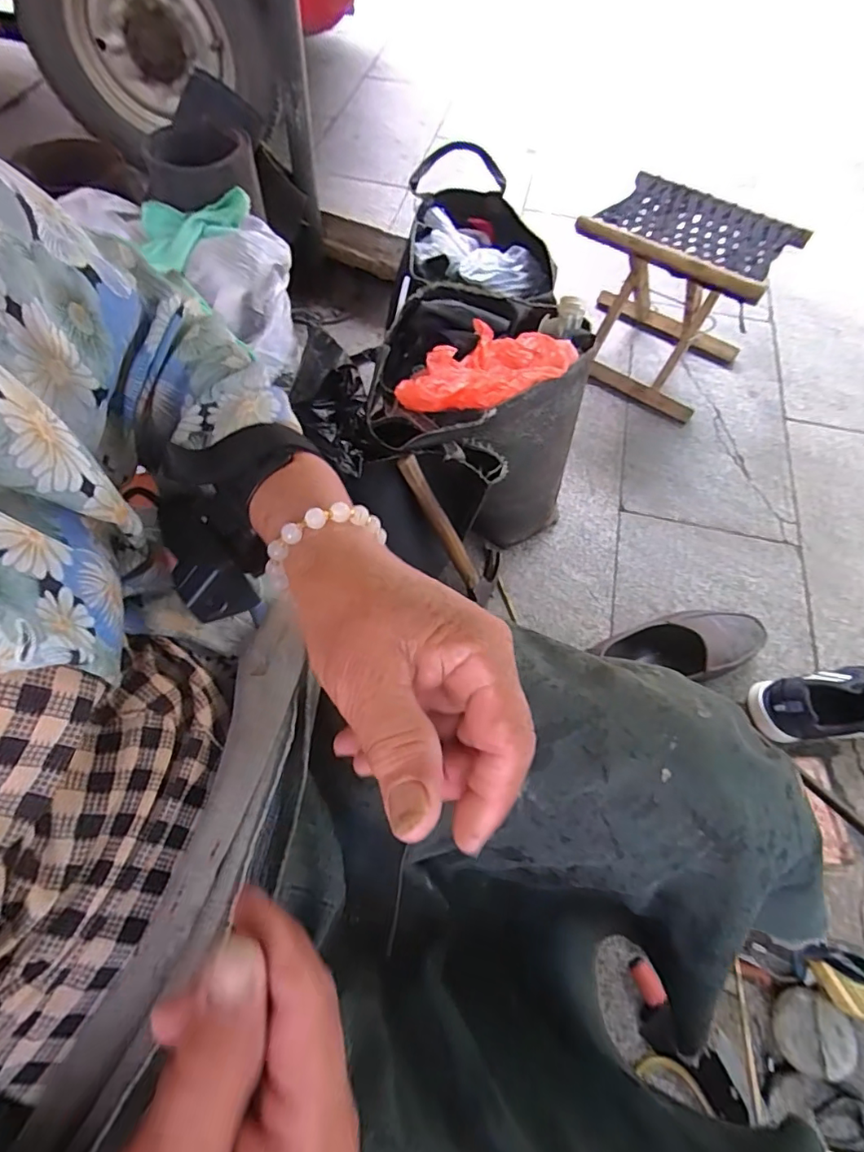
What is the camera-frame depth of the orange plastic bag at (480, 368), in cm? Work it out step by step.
Edges: (410, 411), (564, 339)
True size parallel to the image plane ≈ 22.8 cm
Size in the image = √((564 - 410)² + (411 - 339)²) = 170 px
Focal length ≈ 530 px
Distance from the camera = focal length × true size / size in the image = 530 × 22.8 / 170 = 71.1 cm
